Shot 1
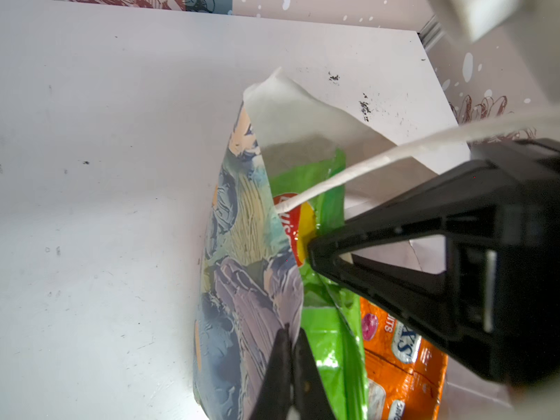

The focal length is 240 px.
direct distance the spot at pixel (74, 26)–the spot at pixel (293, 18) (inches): 15.8
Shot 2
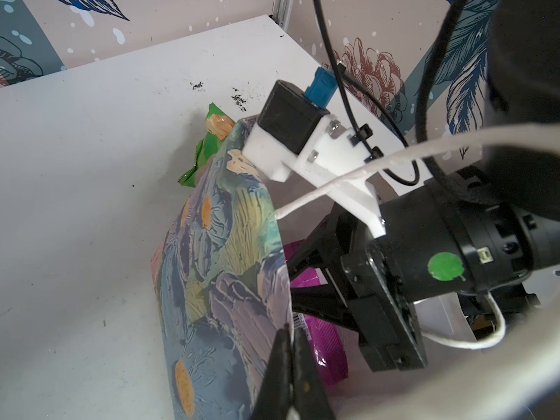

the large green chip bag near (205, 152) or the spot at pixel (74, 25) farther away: spot at pixel (74, 25)
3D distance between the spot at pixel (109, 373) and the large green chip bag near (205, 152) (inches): 11.5
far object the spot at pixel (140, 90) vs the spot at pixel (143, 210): spot at pixel (140, 90)
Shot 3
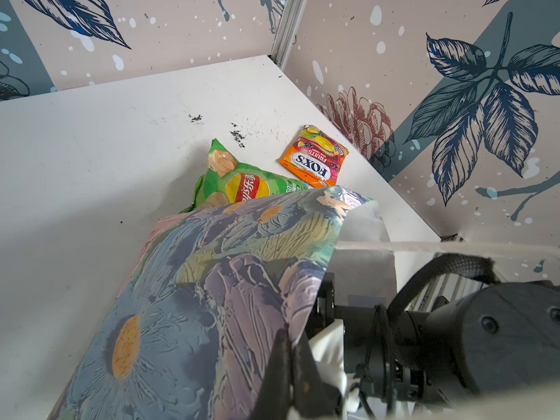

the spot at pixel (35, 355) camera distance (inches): 10.8
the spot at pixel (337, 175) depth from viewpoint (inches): 21.6
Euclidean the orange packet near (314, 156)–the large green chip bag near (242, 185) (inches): 8.4
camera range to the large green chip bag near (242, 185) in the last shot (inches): 15.5
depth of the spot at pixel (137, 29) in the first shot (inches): 15.5
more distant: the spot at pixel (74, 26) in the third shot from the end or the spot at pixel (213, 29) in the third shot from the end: spot at pixel (213, 29) in the third shot from the end
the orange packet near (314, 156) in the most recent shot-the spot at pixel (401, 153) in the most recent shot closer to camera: orange packet near (314, 156) in the most recent shot
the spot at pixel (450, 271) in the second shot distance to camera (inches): 4.5
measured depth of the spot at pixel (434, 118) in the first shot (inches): 22.3
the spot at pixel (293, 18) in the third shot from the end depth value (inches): 20.4
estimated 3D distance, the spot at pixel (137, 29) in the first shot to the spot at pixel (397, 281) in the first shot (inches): 20.2
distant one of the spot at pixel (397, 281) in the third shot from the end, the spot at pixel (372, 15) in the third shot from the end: spot at pixel (372, 15) in the third shot from the end
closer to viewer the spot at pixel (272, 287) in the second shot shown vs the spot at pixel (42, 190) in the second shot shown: spot at pixel (272, 287) in the second shot shown
